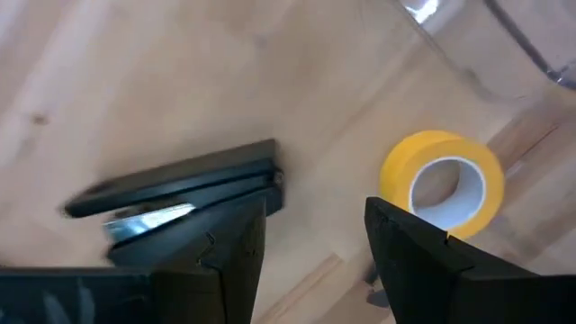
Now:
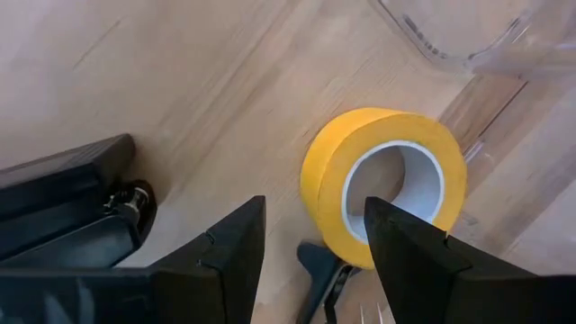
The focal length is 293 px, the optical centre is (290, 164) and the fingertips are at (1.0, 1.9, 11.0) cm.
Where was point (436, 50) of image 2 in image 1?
[491, 92]
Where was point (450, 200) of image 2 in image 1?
[489, 203]
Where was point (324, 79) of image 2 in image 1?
[401, 111]
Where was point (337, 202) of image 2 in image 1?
[406, 195]
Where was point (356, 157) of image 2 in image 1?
[421, 165]
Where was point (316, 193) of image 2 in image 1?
[391, 186]
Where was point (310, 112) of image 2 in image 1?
[392, 129]
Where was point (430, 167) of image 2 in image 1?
[476, 177]
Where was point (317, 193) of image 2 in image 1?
[392, 186]
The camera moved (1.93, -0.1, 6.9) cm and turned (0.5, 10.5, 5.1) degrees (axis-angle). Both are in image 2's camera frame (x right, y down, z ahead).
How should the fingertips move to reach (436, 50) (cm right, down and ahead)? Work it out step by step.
Same point in image 1: (491, 92)
Lens distortion: small
Without the rotation = (491, 92) rotated by (-0.5, -10.5, -5.1) degrees = (414, 88)
Parallax in y = 88 − 50 = 38 px
Pixels from centre = 88 − 164 = -76 px
Depth = (focal length × move down − pixels from centre × move ahead) ÷ parallax = (293 × (-0.1) − (-76) × 6.9) ÷ 38 = (-29.3 − (-524.4)) ÷ 38 = 495.1 ÷ 38 = 13.0 cm
Right of the camera = (x − centre x) × depth ÷ focal length = (436 − 290) × 13.0 ÷ 293 = 6.5 cm
Down from the camera = (y − centre y) × depth ÷ focal length = (50 − 164) × 13.0 ÷ 293 = -5.1 cm
Offset = (right, down, depth) − fingertips = (6.5, -5.1, 13.0) − (1.0, 1.9, 11.0) = (5.5, -7.0, 2.0) cm
If I closed now, would that point be between the fingertips? no
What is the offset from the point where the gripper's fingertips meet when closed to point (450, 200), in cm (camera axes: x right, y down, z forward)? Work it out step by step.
Same point in image 1: (489, 203)
Lens distortion: small, but the point shifts too little to triangulate reliably
Depth by eye ≈ 12.2 cm
Right of the camera = (x − centre x) × depth ÷ focal length = (450 − 290) × 12.2 ÷ 293 = 6.7 cm
Down from the camera = (y − centre y) × depth ÷ focal length = (200 − 164) × 12.2 ÷ 293 = 1.5 cm
Offset = (right, down, depth) − fingertips = (6.7, 1.5, 12.2) − (1.0, 1.9, 11.0) = (5.7, -0.4, 1.2) cm
If I closed now, would that point be between the fingertips? no
